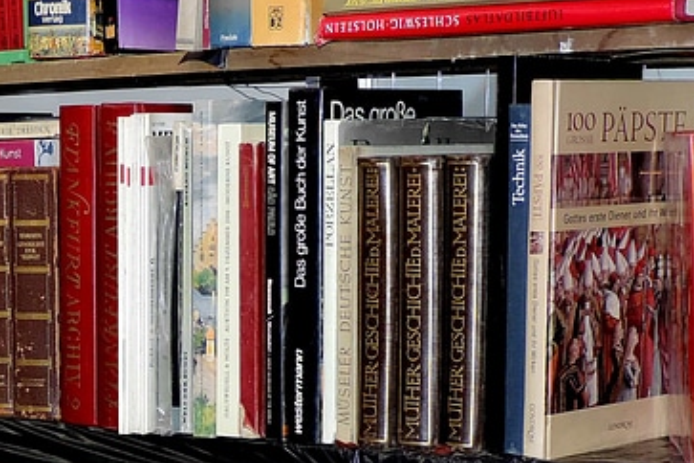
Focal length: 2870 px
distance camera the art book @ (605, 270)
Approx. 203 cm.
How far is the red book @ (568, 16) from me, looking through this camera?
Approx. 196 cm.
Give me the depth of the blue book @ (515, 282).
Approx. 203 cm.
